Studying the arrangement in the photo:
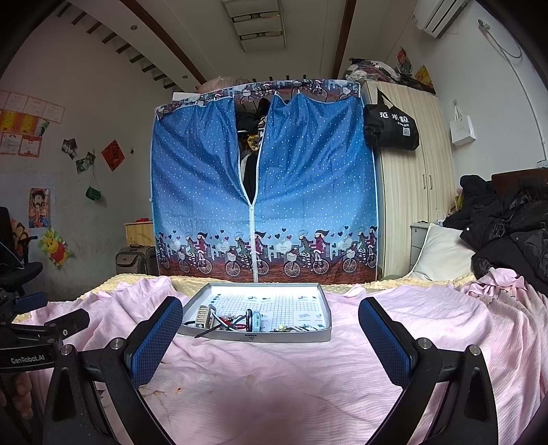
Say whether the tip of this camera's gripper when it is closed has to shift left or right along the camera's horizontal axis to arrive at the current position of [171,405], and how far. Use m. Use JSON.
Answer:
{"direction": "left", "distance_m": 0.129}

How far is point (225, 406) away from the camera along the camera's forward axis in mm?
204

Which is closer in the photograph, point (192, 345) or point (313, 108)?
point (192, 345)

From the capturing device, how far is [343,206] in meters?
1.158

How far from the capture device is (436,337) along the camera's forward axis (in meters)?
0.279

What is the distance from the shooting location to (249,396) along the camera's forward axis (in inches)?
9.34

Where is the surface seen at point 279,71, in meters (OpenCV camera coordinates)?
(0.161, -3.008, 2.894)

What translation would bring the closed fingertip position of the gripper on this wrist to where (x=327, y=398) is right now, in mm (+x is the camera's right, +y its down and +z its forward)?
(77, 185, 93)

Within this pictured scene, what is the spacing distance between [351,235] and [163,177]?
1304 millimetres

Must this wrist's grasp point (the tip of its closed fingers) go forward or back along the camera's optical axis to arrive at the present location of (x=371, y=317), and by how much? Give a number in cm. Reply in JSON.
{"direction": "back", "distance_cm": 4.4}

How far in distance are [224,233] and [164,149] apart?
793 mm

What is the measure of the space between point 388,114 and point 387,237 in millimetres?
784

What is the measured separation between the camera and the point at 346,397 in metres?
0.216

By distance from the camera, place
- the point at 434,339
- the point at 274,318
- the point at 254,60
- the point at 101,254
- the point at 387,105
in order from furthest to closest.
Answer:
the point at 254,60
the point at 101,254
the point at 387,105
the point at 274,318
the point at 434,339

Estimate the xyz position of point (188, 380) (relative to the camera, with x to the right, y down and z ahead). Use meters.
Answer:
(-0.121, 0.211, 0.243)

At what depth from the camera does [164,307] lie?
86mm

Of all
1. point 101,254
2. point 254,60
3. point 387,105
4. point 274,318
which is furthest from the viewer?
point 254,60

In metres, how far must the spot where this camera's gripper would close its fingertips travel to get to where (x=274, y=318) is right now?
0.391

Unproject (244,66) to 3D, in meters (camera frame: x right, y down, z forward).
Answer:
(-0.447, -2.961, 2.715)

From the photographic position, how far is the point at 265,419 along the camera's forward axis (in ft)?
0.630

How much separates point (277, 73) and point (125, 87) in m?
2.618

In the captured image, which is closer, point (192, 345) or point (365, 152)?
point (192, 345)

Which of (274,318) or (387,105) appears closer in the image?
(274,318)

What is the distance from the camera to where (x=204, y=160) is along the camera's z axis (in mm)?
1250

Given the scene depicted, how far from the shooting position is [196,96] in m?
1.232

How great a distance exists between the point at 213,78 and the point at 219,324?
13.434ft

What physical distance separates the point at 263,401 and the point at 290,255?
100.8 cm
